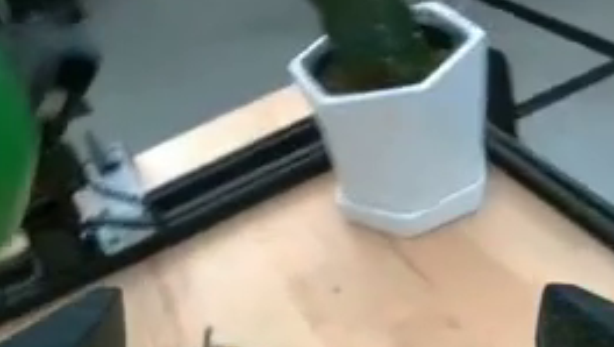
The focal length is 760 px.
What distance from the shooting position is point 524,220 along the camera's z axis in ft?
1.92

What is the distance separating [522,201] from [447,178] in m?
0.07

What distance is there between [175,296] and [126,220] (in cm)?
10.2

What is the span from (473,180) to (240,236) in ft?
0.67

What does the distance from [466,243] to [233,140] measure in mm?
290

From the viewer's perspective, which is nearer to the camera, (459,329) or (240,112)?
(459,329)

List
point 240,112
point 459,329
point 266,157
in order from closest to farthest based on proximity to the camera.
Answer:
point 459,329, point 266,157, point 240,112

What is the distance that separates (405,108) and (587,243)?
164 mm

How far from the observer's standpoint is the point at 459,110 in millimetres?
546

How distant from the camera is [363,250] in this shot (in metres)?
0.60

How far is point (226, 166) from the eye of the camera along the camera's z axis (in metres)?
0.72

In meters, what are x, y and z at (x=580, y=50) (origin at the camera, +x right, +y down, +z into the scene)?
(0.835, -0.378, 2.374)

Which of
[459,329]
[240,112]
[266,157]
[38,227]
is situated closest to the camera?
[459,329]

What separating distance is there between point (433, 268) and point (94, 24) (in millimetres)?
3484

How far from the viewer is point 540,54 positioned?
241.9cm

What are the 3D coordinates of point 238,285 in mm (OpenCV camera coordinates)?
(-57, 91, 608)

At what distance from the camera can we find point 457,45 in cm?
55.8

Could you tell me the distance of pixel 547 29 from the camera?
99.87 inches

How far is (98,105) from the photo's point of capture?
294.4 centimetres

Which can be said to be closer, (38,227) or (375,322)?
(375,322)

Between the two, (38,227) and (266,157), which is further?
(266,157)

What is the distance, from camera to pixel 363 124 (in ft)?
1.76

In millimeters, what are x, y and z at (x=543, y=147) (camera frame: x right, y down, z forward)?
(618, -66, 2028)
